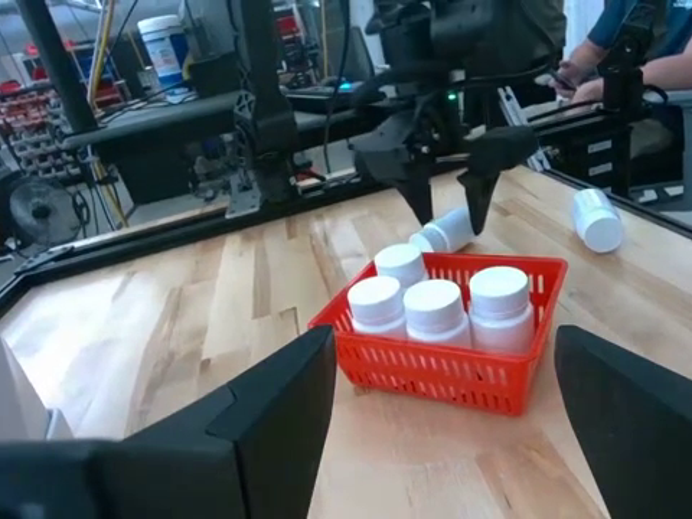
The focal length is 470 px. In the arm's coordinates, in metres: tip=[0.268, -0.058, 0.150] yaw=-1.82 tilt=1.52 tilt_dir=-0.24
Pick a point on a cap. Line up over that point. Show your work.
Cap: at (498, 286)
Where the gripper would land: below the image
Error right in the image ≈ 0.033 m
Error up in the image ≈ 0.161 m
Image right, in the arm's axes = (cos(yaw), sin(yaw)) = (cos(-1.82), sin(-1.82)) = (-0.247, -0.969)
Image up, in the arm's axes = (-sin(yaw), cos(yaw)) = (0.969, -0.247)
Move = error right × image right + error up × image up = 0.033 × (-0.247, -0.969) + 0.161 × (0.969, -0.247) = (0.148, -0.072) m
Goal = tip + move = (0.268, -0.058) + (0.148, -0.072) = (0.416, -0.130) m
Length of the move = √(0.148² + (-0.072)²) = 0.165 m
Lined up before moving (within 0.02 m)? 0.165 ≥ 0.02, so no
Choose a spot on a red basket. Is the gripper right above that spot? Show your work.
Red basket: at (473, 379)
Where the gripper would land: below the image
Error right in the image ≈ 0.010 m
Error up in the image ≈ 0.132 m
Image right, in the arm's axes = (cos(yaw), sin(yaw)) = (cos(-1.82), sin(-1.82)) = (-0.247, -0.969)
Image up, in the arm's axes = (-sin(yaw), cos(yaw)) = (0.969, -0.247)
Move = error right × image right + error up × image up = 0.010 × (-0.247, -0.969) + 0.132 × (0.969, -0.247) = (0.125, -0.042) m
Goal = tip + move = (0.268, -0.058) + (0.125, -0.042) = (0.393, -0.100) m
Length of the move = √(0.125² + (-0.042)²) = 0.132 m
Lined up (within 0.02 m)? 0.132 ≥ 0.02, so no
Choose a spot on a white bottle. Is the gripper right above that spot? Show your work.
White bottle: at (502, 315)
Where the gripper would land: below the image
Error right in the image ≈ 0.033 m
Error up in the image ≈ 0.152 m
Image right, in the arm's axes = (cos(yaw), sin(yaw)) = (cos(-1.82), sin(-1.82)) = (-0.247, -0.969)
Image up, in the arm's axes = (-sin(yaw), cos(yaw)) = (0.969, -0.247)
Move = error right × image right + error up × image up = 0.033 × (-0.247, -0.969) + 0.152 × (0.969, -0.247) = (0.139, -0.070) m
Goal = tip + move = (0.268, -0.058) + (0.139, -0.070) = (0.407, -0.128) m
Length of the move = √(0.139² + (-0.070)²) = 0.156 m
Lined up (within 0.02 m)? 0.156 ≥ 0.02, so no
